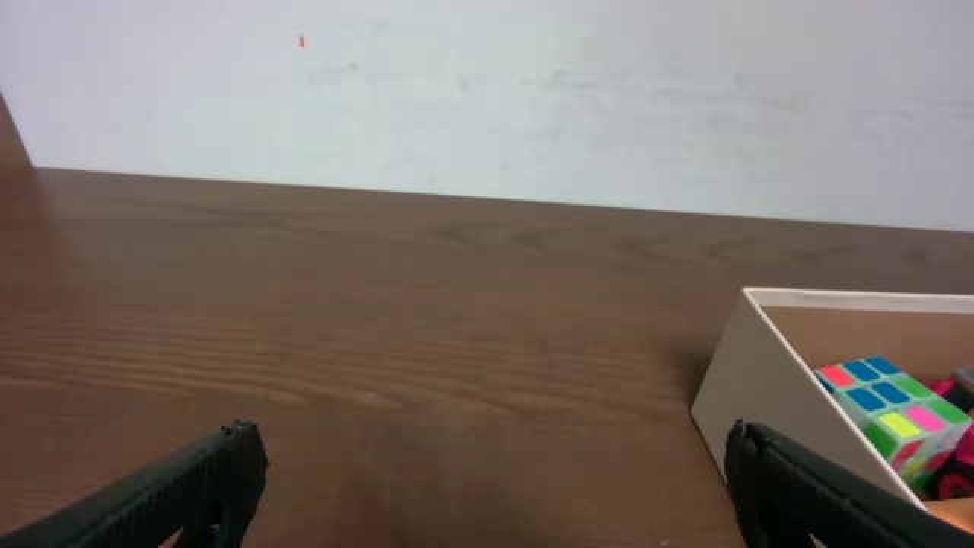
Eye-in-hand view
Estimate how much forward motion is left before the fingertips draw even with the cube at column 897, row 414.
13.0 centimeters
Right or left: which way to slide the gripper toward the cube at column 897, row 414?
right
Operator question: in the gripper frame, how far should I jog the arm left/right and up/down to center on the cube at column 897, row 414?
right by 21.6 centimeters; down by 10.9 centimeters
